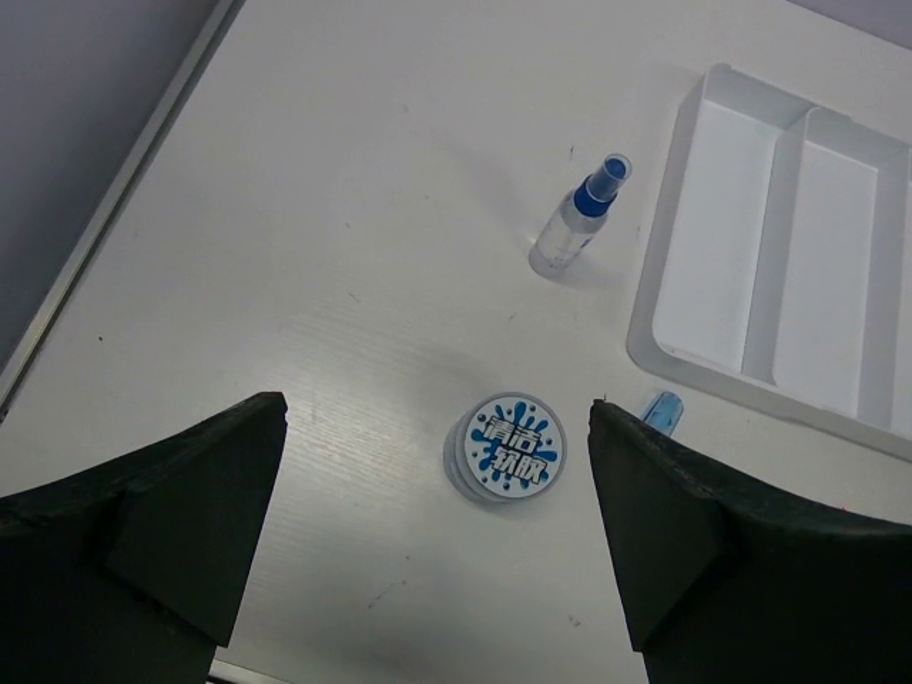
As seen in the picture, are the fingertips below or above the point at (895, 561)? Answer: above
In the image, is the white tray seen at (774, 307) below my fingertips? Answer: no
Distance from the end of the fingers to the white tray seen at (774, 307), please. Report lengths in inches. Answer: roughly 14.9 inches
